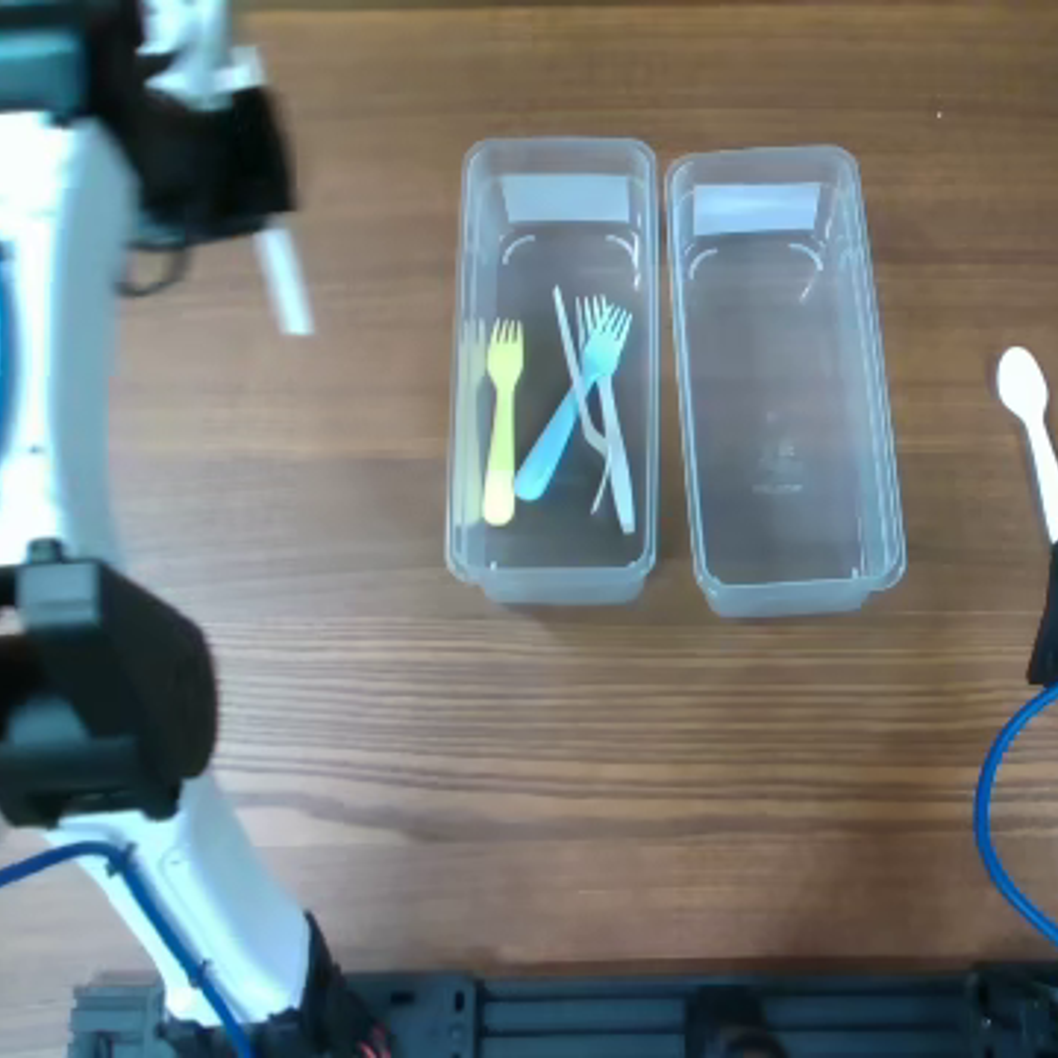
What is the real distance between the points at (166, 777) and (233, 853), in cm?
13.0
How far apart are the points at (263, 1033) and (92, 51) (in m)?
0.46
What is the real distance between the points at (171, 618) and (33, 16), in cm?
23.7
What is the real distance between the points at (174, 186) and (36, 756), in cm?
28.7
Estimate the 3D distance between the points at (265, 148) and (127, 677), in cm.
33.3
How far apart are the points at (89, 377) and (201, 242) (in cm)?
23.5
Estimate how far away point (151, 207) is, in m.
0.65
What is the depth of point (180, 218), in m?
0.68
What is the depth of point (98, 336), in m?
0.52
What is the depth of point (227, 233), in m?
0.71
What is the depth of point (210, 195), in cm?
67.2
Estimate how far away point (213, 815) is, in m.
0.60
